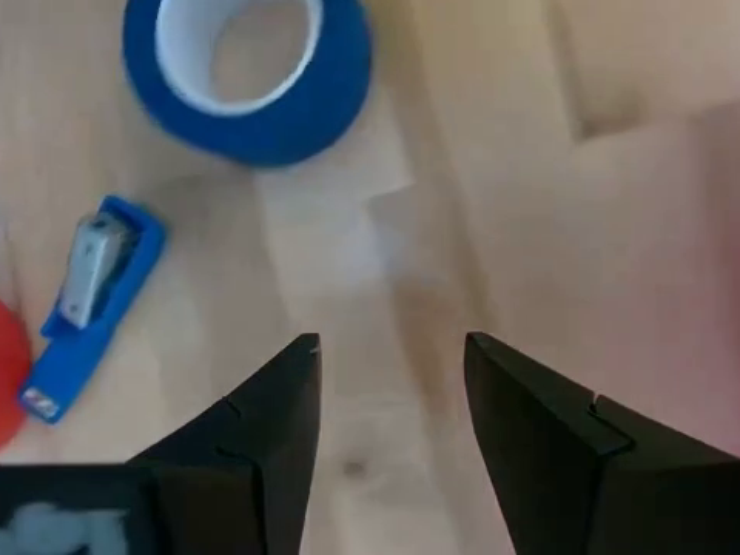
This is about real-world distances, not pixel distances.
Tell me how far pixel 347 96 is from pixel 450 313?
0.061 m

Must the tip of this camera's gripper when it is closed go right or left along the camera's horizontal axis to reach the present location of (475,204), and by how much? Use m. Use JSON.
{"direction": "right", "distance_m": 0.020}

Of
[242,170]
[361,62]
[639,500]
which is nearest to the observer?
[639,500]

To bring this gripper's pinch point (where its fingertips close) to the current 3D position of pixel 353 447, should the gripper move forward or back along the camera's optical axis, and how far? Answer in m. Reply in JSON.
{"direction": "forward", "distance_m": 0.032}

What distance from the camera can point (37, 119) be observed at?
155mm

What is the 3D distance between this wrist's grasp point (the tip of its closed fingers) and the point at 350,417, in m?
0.040

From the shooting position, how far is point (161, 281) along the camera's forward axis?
150mm

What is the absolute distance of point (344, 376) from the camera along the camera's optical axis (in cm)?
14.1

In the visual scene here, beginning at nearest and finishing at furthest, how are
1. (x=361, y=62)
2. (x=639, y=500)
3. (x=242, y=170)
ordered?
(x=639, y=500) < (x=361, y=62) < (x=242, y=170)

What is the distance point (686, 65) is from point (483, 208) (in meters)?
0.059

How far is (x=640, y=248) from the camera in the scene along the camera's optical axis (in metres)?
0.126

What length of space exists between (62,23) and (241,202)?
8.3 cm

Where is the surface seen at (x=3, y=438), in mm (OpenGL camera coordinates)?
(-118, -52, -158)

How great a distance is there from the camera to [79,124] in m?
0.152

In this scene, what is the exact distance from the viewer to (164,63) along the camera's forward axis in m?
0.121

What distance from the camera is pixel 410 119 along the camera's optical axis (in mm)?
135

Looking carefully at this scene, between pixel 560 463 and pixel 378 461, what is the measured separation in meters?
0.075

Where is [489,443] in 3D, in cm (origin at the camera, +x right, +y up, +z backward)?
(2.3, -3.3, -10.0)

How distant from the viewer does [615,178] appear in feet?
0.414

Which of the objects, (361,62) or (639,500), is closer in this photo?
(639,500)

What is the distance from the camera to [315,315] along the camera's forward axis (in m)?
0.142

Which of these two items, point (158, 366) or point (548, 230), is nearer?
point (548, 230)

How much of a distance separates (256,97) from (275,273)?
0.165ft

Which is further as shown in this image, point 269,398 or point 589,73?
point 589,73

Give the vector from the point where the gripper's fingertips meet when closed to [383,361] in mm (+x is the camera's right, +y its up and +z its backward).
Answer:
(-4, -5, -29)

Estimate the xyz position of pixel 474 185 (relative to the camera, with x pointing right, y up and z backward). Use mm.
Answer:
(27, 24, -132)

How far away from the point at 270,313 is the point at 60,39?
10.9 centimetres
